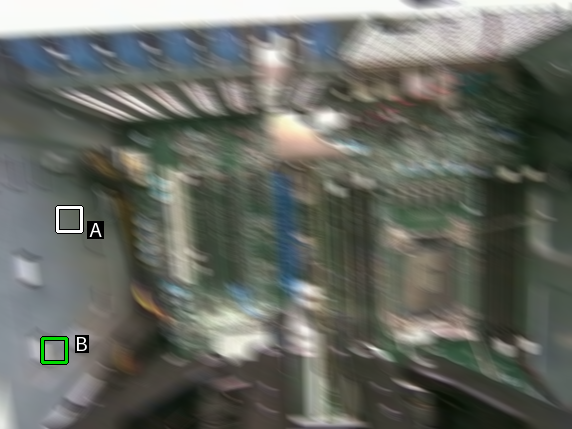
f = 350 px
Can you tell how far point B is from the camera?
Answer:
~17 cm
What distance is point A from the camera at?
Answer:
~19 cm
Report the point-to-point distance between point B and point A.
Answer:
~7 cm
